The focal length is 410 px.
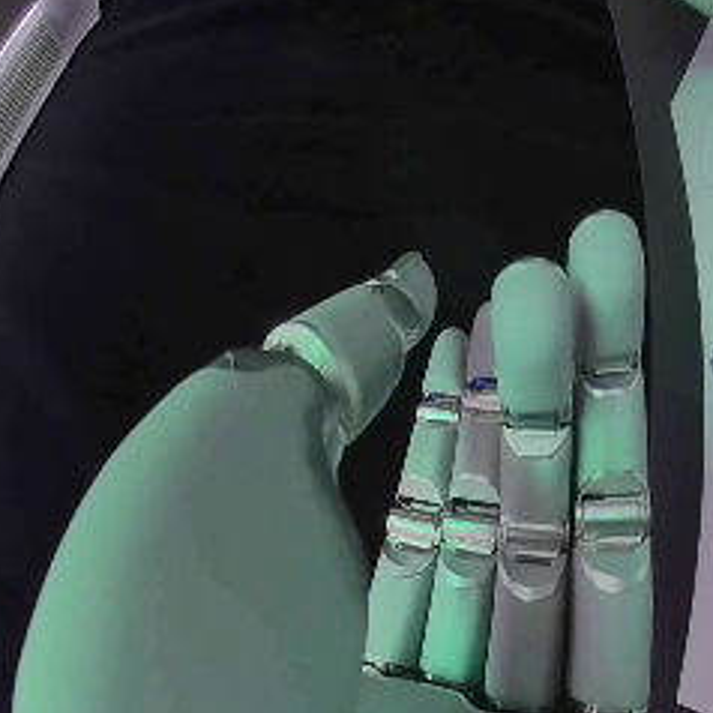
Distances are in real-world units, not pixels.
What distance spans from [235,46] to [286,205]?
1.859ft

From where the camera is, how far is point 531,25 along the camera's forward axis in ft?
3.51

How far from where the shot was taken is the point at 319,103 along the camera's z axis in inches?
38.02

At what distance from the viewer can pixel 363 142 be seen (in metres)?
0.91

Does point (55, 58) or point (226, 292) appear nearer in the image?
point (226, 292)

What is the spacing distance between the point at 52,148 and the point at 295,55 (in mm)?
802

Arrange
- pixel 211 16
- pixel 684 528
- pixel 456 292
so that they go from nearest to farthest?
pixel 684 528
pixel 456 292
pixel 211 16

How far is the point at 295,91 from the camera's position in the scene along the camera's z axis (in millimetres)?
987

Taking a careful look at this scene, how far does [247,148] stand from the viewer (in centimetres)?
93.2

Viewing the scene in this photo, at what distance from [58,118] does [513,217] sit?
1.43 metres

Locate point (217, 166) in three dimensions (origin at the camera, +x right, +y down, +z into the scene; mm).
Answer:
(-328, -375, 921)

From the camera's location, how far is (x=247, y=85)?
1011 mm

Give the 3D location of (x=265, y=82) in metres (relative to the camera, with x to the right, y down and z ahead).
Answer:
(-0.236, -0.598, 1.009)

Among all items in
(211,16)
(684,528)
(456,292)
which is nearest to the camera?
(684,528)

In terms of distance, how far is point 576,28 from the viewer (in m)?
1.07

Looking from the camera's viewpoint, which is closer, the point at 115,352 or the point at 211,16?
the point at 115,352

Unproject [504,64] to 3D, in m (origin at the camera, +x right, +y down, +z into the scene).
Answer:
(0.406, -0.657, 1.002)

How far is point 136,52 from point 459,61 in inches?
40.73

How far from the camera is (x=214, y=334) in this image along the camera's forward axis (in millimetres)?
779

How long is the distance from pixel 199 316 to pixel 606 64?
1.27 metres

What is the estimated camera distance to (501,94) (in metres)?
0.96

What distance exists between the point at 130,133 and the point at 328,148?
1.926ft
